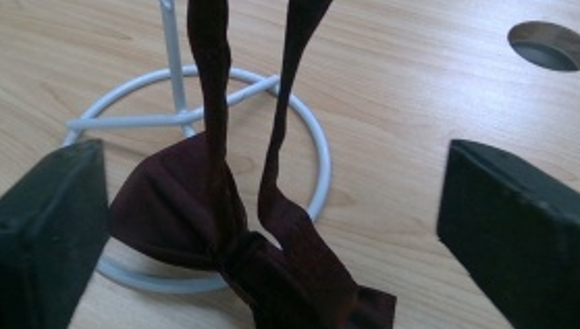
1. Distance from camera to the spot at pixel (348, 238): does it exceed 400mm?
no
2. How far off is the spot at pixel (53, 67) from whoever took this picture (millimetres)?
257
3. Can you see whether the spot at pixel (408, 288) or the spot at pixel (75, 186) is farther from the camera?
spot at pixel (408, 288)
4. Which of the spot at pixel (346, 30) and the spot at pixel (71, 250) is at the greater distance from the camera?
spot at pixel (346, 30)
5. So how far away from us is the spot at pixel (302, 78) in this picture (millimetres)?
265
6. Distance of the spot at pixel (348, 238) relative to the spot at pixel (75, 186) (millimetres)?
148
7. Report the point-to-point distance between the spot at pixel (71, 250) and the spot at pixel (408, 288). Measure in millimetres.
154
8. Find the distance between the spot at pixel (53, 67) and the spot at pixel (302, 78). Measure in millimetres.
151
